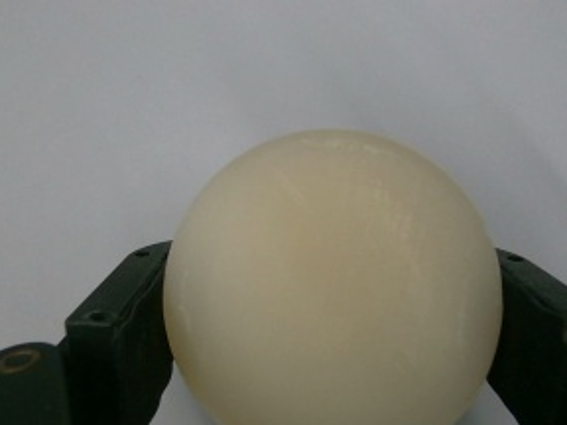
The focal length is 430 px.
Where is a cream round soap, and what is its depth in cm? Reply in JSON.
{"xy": [333, 300], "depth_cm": 6.6}
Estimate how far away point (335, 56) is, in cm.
14.4
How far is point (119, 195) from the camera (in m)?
0.134
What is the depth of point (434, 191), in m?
0.072
